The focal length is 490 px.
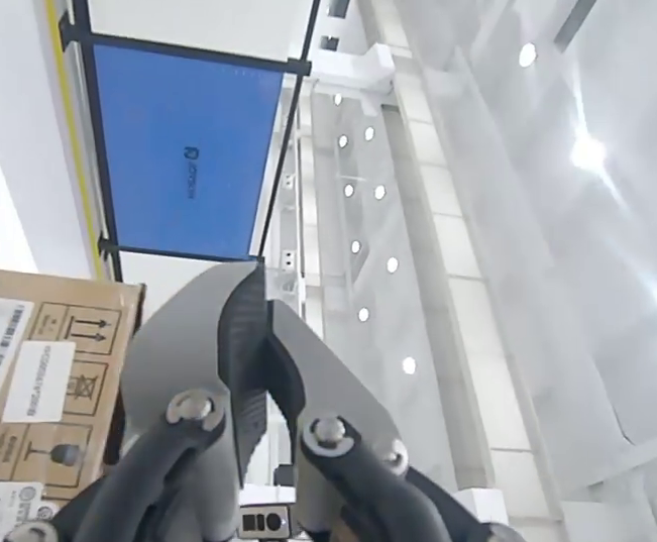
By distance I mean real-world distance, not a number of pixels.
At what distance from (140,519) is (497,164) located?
667.9 cm

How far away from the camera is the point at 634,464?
453.2cm

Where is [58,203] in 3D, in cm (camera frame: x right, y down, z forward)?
(-135.1, -35.1, 227.9)

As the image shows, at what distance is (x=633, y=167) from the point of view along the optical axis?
4952mm

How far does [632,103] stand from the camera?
16.352 ft

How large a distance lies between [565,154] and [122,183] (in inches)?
186.73

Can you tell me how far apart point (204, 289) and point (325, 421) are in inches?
1.73

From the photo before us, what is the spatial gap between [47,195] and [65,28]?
2.501 feet

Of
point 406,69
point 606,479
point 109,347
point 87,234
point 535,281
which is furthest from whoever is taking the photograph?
point 406,69

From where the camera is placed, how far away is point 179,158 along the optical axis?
2.655 meters

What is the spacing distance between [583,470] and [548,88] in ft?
13.472

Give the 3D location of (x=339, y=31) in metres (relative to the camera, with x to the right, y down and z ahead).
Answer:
(0.172, -3.975, 8.320)

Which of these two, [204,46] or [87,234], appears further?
[87,234]

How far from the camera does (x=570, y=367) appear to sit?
5.248 m

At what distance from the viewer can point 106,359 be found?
25.3cm

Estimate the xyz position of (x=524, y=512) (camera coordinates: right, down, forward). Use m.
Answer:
(1.982, 2.445, 4.970)

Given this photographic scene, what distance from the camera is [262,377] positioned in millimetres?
118

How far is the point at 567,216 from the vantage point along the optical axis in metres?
5.538

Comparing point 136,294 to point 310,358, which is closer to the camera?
point 310,358

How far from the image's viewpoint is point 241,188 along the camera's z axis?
9.284 ft

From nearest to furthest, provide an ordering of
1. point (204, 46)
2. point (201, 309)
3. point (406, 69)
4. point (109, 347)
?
point (201, 309)
point (109, 347)
point (204, 46)
point (406, 69)

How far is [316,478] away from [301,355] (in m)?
0.030
